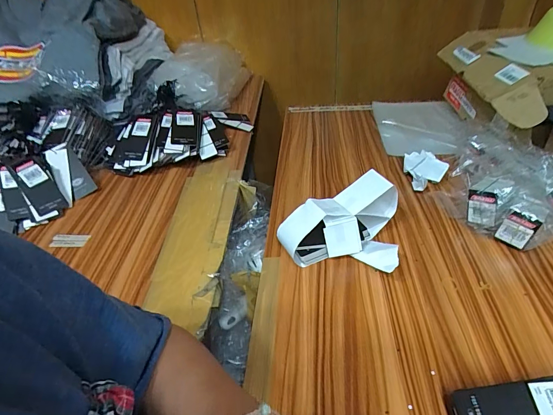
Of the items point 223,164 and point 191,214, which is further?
point 223,164

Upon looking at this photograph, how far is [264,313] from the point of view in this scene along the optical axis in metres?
0.420

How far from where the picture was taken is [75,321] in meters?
0.223

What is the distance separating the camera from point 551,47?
0.604 m

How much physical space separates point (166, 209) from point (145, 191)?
0.294 feet

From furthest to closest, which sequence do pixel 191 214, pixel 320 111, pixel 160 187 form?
1. pixel 320 111
2. pixel 160 187
3. pixel 191 214

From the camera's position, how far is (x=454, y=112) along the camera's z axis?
778 millimetres

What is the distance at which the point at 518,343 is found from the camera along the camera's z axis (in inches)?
14.30

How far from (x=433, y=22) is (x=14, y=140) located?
44.82 inches

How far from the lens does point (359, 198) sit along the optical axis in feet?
1.530

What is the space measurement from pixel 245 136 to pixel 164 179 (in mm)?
218

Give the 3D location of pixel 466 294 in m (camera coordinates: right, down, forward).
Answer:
(0.233, 0.107, 0.416)

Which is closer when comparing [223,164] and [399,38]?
[223,164]

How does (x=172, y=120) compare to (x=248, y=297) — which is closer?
(x=248, y=297)

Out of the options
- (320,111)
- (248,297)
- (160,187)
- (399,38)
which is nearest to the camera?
(248,297)

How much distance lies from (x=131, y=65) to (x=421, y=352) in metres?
0.831

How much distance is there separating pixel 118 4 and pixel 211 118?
0.362 metres

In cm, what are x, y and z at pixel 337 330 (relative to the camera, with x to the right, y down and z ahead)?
(7.1, 14.3, 39.5)

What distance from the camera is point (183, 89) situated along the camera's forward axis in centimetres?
82.9

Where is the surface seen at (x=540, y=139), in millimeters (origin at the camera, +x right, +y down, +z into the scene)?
(436, -113, 559)

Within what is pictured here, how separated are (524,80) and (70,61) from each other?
0.806 metres

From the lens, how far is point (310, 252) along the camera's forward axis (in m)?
0.469

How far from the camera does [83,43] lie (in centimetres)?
70.3
